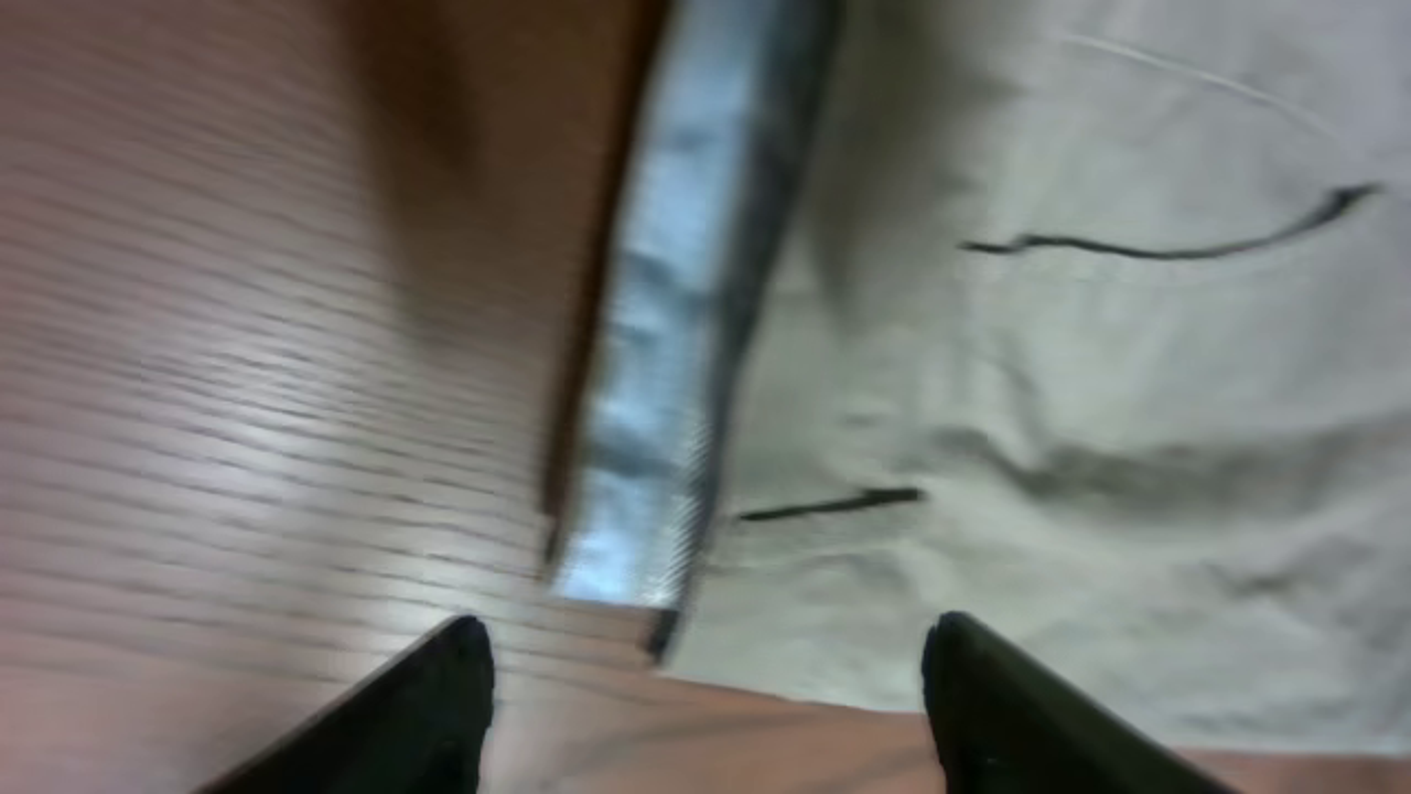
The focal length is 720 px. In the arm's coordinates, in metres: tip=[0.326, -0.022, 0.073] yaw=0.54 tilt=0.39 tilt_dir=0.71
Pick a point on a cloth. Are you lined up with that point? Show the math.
Cloth: pixel (1134, 411)
Going straight down, the gripper lands at: (571, 413)
Offset right in the image ≈ 0.188 m
Offset up in the image ≈ -0.027 m
Image right, in the arm's axes = (cos(yaw), sin(yaw)) = (cos(0.54), sin(0.54)) = (0.858, 0.514)
Image up, in the arm's axes = (-sin(yaw), cos(yaw)) = (-0.514, 0.858)
Move = offset right × image right + offset up × image up = 0.188 × (0.858, 0.514) + (-0.027) × (-0.514, 0.858) = (0.175, 0.073) m
Goal = tip + move = (0.326, -0.022) + (0.175, 0.073) = (0.501, 0.051) m
Distance to move = √(0.175² + 0.073²) = 0.190 m
Lined up (within 0.02 m)? 0.190 ≥ 0.02, so no
